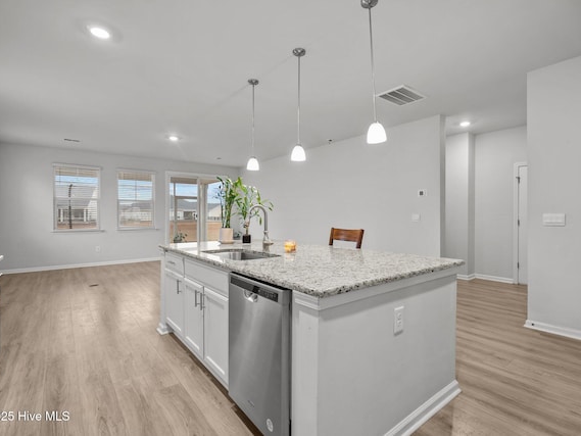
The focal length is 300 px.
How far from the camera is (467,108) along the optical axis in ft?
12.9

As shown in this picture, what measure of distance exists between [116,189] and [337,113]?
18.3 feet

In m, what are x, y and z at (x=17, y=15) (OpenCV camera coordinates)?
(-1.91, -1.42, 2.21)

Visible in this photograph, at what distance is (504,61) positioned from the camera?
2739mm

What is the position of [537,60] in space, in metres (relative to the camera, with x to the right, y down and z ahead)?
(2.31, -1.47, 2.73)

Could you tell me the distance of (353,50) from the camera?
2.56 m

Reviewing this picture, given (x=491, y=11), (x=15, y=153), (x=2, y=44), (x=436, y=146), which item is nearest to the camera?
(x=491, y=11)

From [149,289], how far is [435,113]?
4926 millimetres

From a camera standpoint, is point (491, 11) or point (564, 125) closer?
point (491, 11)

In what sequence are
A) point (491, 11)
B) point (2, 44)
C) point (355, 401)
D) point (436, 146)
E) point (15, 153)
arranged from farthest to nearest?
point (15, 153) > point (436, 146) > point (2, 44) > point (491, 11) > point (355, 401)

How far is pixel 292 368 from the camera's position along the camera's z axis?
131cm

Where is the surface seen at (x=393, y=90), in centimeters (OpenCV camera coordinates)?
(114, -141, 330)

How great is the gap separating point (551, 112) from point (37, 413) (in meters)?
4.66

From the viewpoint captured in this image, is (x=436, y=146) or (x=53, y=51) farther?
(x=436, y=146)

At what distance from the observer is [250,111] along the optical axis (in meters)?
4.18

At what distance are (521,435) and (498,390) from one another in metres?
0.42

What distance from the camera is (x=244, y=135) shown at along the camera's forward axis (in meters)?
5.45

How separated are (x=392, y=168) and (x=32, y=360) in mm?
4719

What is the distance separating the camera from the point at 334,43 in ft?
8.09

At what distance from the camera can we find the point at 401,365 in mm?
1525

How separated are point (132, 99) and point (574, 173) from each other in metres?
4.79

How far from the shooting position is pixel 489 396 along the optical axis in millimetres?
1849
